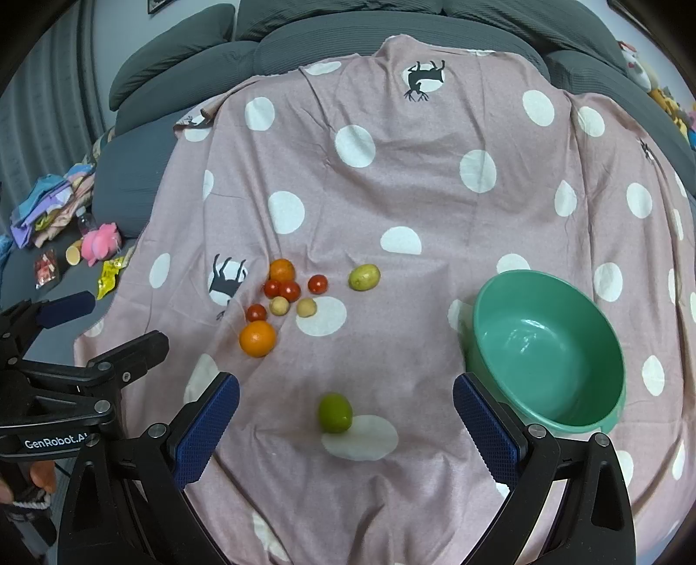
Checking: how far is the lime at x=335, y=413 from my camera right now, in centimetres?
23.1 cm
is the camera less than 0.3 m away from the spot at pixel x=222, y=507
yep
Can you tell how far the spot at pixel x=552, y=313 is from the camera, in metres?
0.282 m
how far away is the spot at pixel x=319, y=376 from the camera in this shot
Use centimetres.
29.4 cm
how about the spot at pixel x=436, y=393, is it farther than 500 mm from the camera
nope
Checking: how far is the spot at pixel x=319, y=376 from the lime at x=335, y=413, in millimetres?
69 mm
